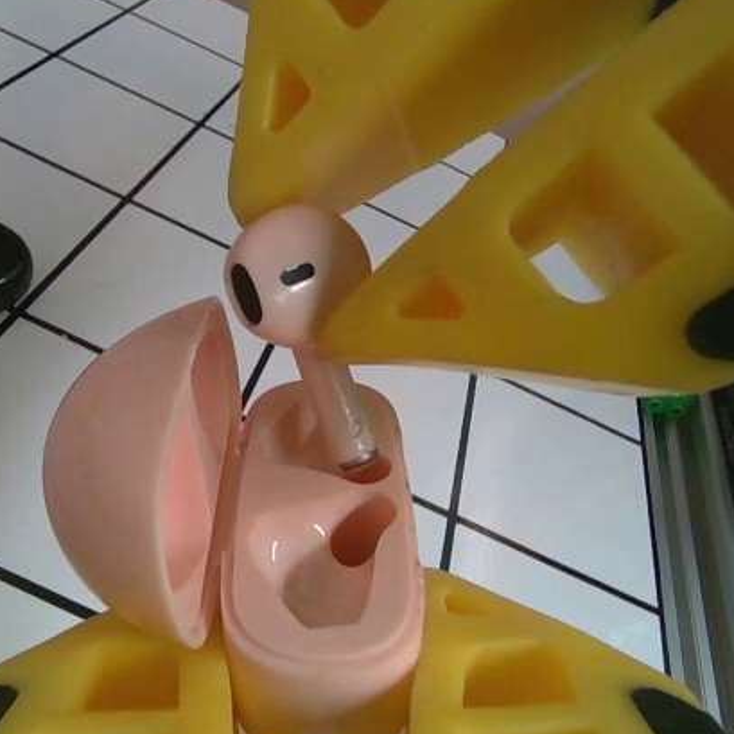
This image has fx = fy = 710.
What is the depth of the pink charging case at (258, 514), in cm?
7.0
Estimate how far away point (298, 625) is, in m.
0.07
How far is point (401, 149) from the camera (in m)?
0.08
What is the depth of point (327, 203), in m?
0.08
